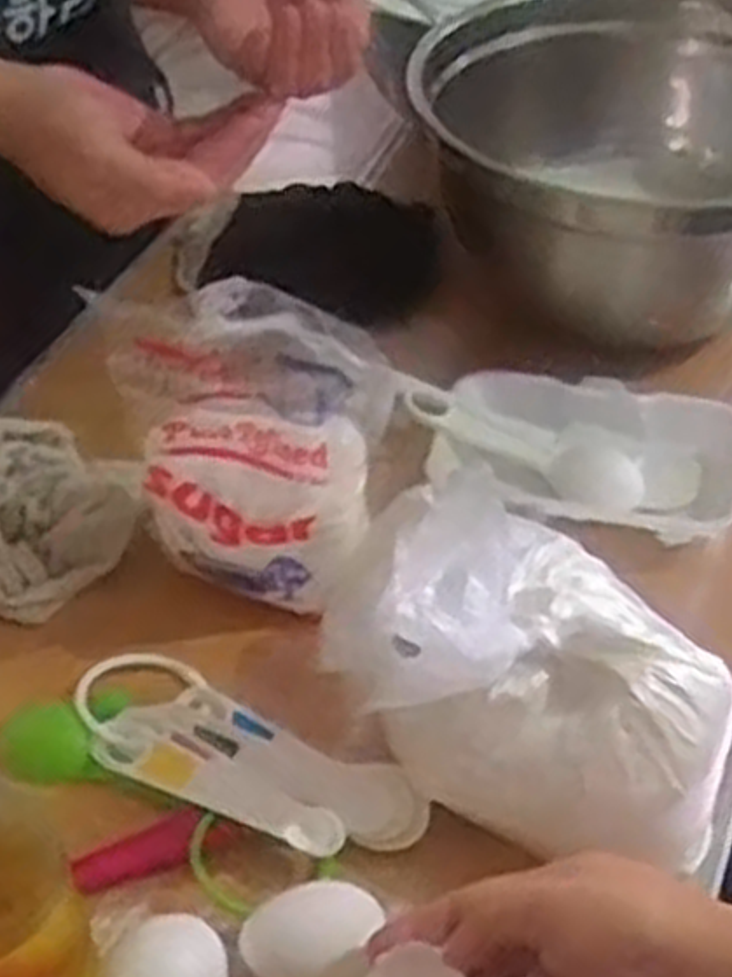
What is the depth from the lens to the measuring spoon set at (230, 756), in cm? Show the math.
Edges: (78, 680), (414, 845)
Real size across the view ≈ 16.8 cm
Size in pixels = √((414 − 78)² + (845 − 680)²) = 374 px
Focal length ≈ 1370 px
Depth = focal length × real size / size in pixels = 1370 × 16.8 / 374 = 61.5 cm
